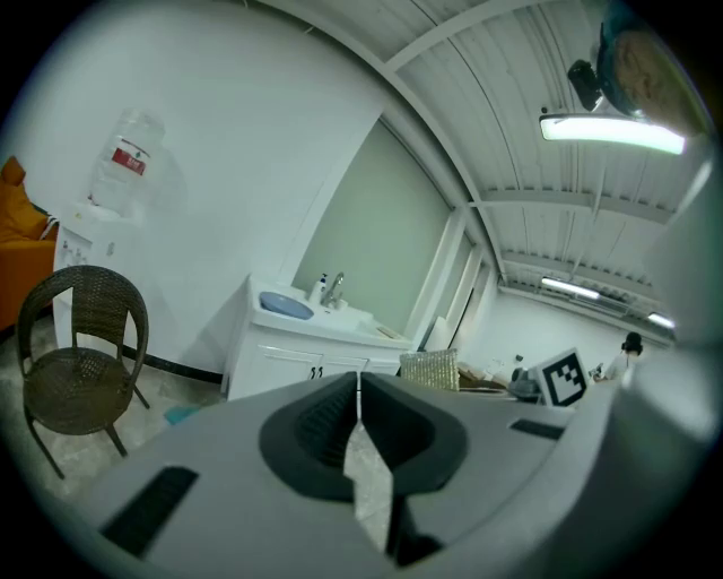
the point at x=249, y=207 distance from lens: 79 cm
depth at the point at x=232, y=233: 78 cm
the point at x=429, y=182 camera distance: 176 cm
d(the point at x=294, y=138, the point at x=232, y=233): 69 cm
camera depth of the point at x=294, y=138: 80 cm
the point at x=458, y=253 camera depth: 252 cm
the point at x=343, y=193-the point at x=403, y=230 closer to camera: the point at x=343, y=193
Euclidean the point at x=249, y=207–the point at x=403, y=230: 140 cm
